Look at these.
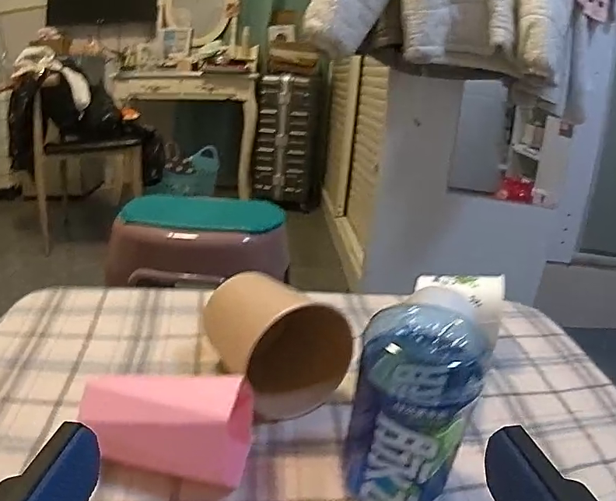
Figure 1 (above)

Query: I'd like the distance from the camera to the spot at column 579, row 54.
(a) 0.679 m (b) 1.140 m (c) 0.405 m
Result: (b) 1.140 m
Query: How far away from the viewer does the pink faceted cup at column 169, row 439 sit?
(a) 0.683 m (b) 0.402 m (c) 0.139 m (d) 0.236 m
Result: (d) 0.236 m
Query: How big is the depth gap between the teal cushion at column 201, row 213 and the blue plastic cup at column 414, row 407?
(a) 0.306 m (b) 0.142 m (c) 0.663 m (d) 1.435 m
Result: (c) 0.663 m
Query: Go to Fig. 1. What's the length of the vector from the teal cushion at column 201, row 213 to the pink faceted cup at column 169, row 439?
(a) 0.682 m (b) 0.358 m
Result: (a) 0.682 m
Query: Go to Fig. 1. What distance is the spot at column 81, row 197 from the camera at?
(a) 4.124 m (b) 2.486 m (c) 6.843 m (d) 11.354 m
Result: (b) 2.486 m
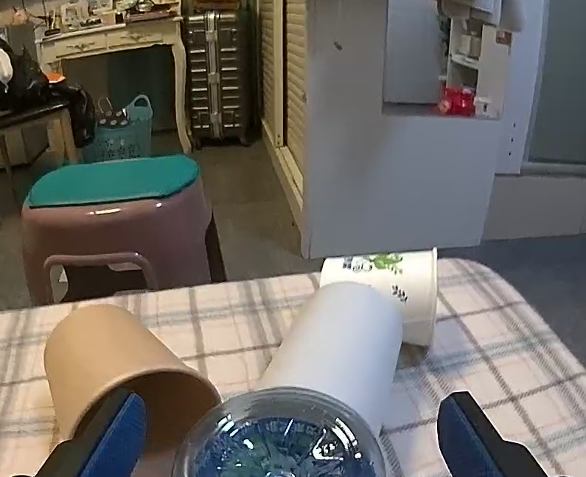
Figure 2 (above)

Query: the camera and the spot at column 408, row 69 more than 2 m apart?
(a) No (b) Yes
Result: (a) No
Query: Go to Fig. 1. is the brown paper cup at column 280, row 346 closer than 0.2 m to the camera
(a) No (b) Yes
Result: (a) No
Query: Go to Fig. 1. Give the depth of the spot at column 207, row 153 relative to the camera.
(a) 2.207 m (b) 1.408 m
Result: (a) 2.207 m
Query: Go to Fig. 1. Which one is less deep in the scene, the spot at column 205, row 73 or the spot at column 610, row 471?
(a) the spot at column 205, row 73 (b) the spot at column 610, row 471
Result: (b) the spot at column 610, row 471
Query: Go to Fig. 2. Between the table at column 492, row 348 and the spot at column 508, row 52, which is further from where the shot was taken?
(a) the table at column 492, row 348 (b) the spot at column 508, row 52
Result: (b) the spot at column 508, row 52
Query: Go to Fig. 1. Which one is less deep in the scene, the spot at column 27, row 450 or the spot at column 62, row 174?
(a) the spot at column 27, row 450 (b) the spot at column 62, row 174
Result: (a) the spot at column 27, row 450
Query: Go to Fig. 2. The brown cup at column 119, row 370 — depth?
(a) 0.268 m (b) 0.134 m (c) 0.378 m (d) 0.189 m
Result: (d) 0.189 m
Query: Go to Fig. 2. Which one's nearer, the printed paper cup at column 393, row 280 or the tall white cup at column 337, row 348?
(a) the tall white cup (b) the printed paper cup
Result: (a) the tall white cup
